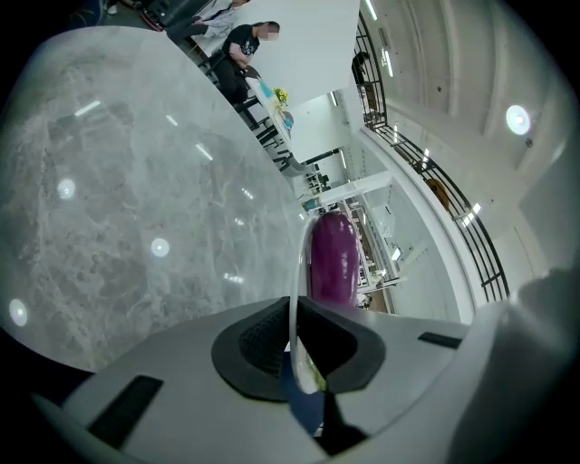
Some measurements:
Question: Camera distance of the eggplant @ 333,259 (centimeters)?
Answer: 13.0 cm, roughly.

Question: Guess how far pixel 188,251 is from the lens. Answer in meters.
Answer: That's 0.169 m.

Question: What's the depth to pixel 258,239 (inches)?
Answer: Its depth is about 13.3 in.

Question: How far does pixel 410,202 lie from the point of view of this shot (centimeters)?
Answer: It's about 220.0 cm away.

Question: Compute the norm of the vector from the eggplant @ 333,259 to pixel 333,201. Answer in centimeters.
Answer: Close to 318.6 cm.

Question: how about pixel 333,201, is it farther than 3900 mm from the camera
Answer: No

